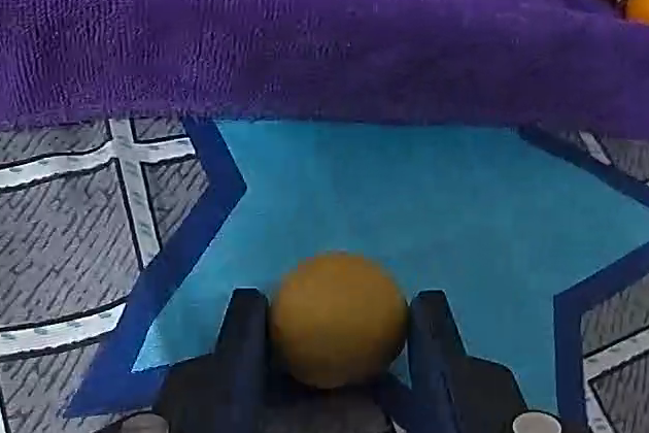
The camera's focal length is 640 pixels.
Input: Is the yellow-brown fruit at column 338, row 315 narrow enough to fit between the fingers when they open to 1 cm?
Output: no
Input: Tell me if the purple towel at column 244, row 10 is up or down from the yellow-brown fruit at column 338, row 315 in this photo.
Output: up
